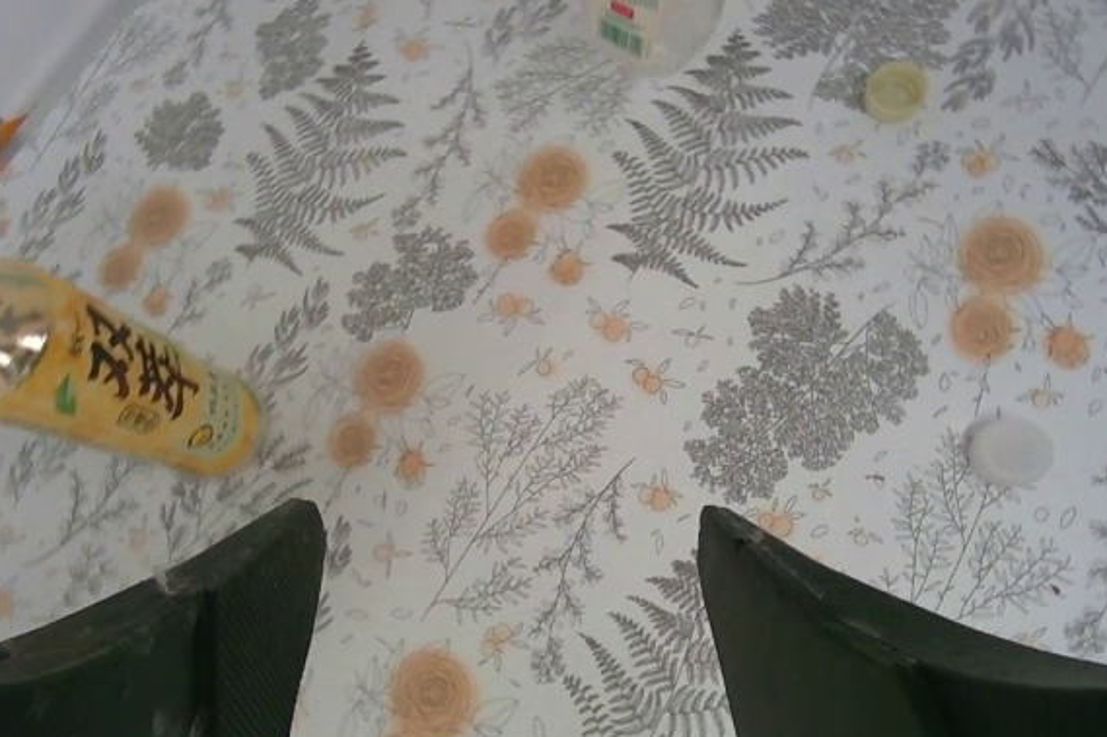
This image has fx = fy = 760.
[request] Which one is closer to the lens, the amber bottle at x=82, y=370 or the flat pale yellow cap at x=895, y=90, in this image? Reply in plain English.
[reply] Of the amber bottle at x=82, y=370 and the flat pale yellow cap at x=895, y=90, nearest the camera position is the amber bottle.
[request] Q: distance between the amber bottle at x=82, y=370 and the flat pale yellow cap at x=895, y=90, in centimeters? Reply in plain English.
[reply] The flat pale yellow cap at x=895, y=90 lies at a distance from the amber bottle at x=82, y=370 of about 42.4 cm.
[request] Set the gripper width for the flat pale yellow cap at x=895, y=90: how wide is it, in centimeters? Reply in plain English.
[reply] Side to side, the width of the flat pale yellow cap at x=895, y=90 is about 3.3 cm.
